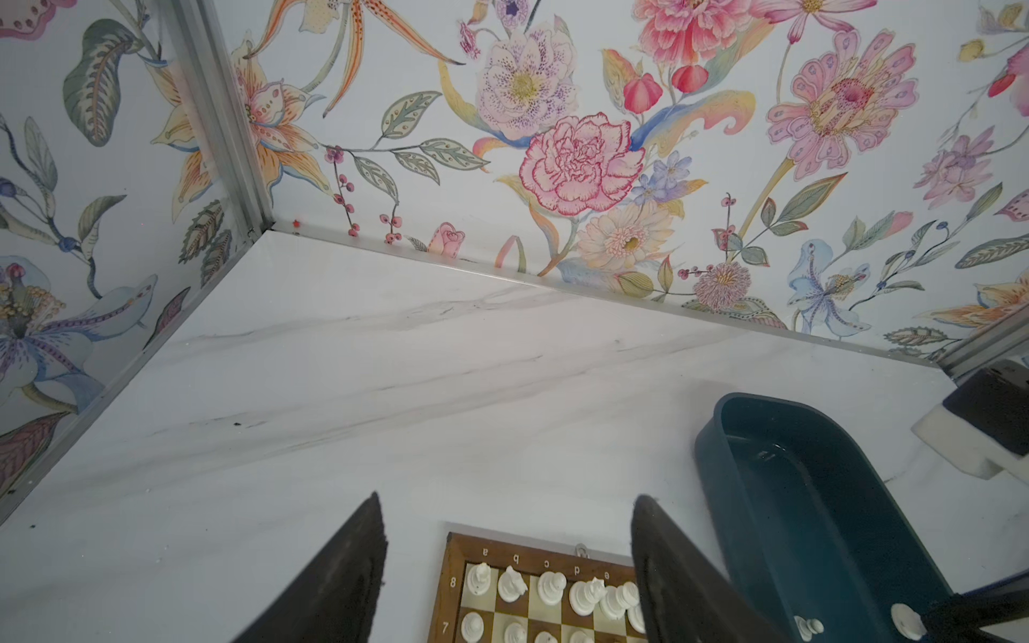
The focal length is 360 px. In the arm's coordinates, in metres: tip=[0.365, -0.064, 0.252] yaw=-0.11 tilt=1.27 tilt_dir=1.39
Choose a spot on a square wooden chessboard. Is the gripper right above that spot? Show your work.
Square wooden chessboard: pixel (469, 550)
Going straight down, the gripper lands at: (437, 640)
Offset right in the picture ≈ 0.017 m
Offset up in the picture ≈ 0.051 m
Picture right, in the arm's axes = (cos(yaw), sin(yaw)) = (cos(-0.11), sin(-0.11)) = (0.994, -0.110)
Picture up, in the arm's axes = (-sin(yaw), cos(yaw)) = (0.110, 0.994)
Move = offset right × picture right + offset up × picture up = 0.017 × (0.994, -0.110) + 0.051 × (0.110, 0.994) = (0.023, 0.049) m
Goal = tip + move = (0.365, -0.064) + (0.023, 0.049) = (0.388, -0.015) m
Length of the move = √(0.023² + 0.049²) = 0.054 m
Lined up (within 0.02 m)? 0.054 ≥ 0.02, so no
